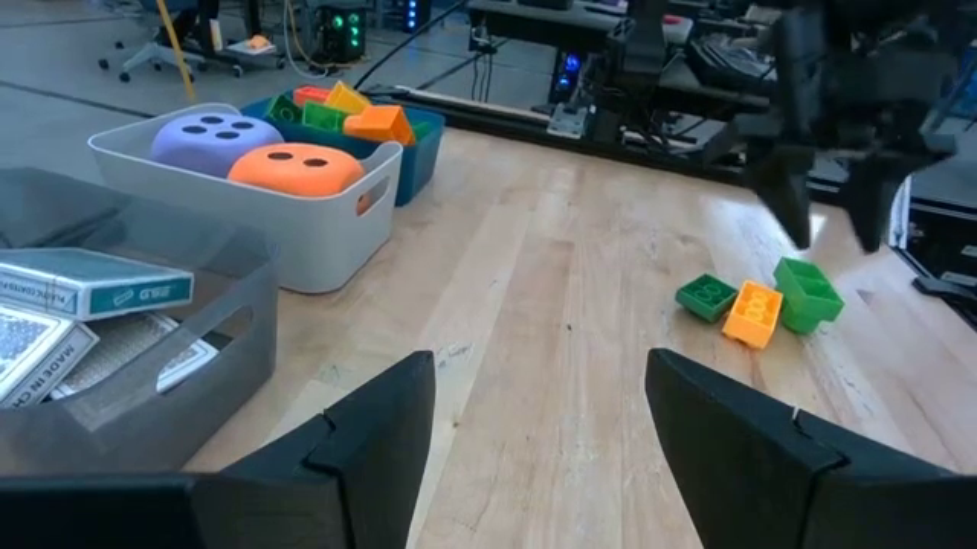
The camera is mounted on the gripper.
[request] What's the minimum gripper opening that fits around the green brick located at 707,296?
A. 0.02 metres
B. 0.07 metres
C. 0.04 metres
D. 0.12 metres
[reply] C. 0.04 metres
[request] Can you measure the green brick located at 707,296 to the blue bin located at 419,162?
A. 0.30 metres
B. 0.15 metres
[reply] A. 0.30 metres
